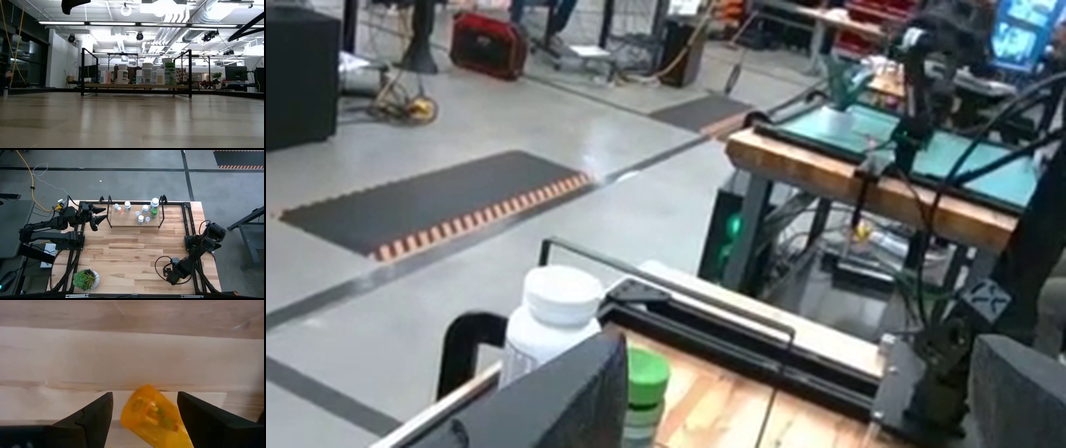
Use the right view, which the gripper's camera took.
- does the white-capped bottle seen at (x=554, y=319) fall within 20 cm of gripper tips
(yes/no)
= No.
